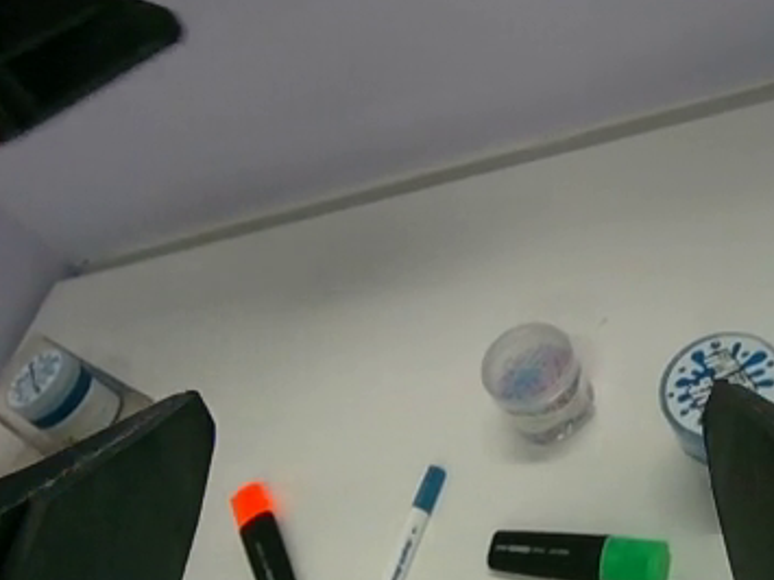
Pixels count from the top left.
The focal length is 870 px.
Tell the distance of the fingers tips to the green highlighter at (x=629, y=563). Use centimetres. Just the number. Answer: 32.6
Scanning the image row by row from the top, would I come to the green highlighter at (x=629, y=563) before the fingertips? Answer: no
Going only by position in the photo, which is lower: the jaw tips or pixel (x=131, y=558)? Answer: pixel (x=131, y=558)
